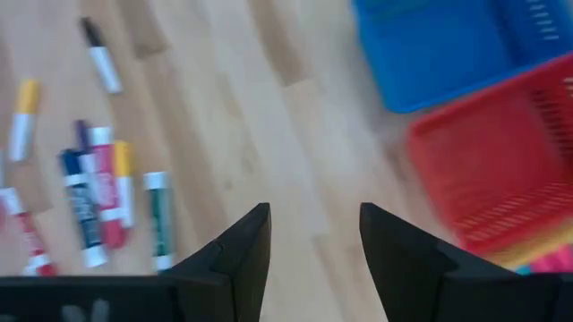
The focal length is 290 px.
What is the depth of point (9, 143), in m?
0.306
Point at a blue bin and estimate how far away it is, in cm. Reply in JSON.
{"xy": [446, 46], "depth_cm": 28.6}
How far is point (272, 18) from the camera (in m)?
0.301
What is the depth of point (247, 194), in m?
0.289
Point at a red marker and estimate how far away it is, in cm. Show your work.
Pixel: (102, 139)
Edges: (99, 127), (115, 248)
Span in the image = √((115 − 99)² + (248 − 127)²) = 122 px
Physical span ≈ 11.9 cm
Depth = focal length × physical span ÷ span in the image = 290 × 11.9 ÷ 122 = 28.3 cm
